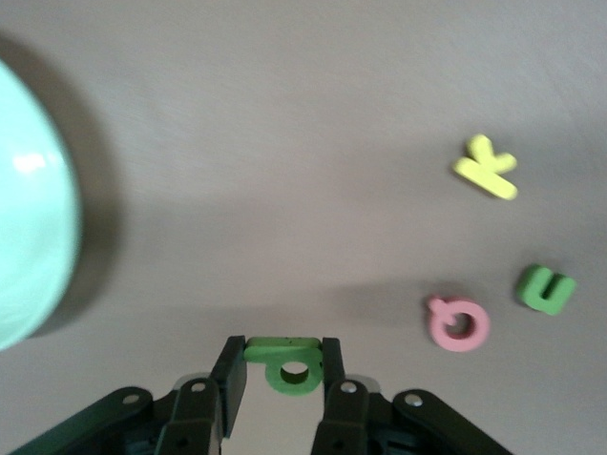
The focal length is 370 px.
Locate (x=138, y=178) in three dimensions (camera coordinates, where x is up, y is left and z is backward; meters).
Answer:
(0.029, 0.097, -0.218)

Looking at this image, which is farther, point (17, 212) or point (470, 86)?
point (17, 212)

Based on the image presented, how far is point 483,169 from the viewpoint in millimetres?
194

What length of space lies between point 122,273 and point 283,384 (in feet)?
0.436

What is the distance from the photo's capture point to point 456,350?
0.711 ft

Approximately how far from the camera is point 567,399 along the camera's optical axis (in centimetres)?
22.6

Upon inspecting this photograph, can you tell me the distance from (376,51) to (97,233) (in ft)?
0.636

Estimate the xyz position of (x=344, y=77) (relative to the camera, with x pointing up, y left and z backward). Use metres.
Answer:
(0.080, -0.022, -0.198)

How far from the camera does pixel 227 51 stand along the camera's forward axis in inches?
7.86

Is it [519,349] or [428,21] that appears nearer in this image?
[428,21]

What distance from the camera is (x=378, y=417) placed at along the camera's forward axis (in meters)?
0.108

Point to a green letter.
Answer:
(288, 364)

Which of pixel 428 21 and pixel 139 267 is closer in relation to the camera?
pixel 428 21

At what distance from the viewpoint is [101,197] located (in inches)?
8.77

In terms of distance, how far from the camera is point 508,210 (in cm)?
20.5

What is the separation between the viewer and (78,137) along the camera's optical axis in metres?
0.216

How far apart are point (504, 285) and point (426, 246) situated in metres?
0.052

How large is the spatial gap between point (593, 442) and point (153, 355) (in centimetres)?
28.7
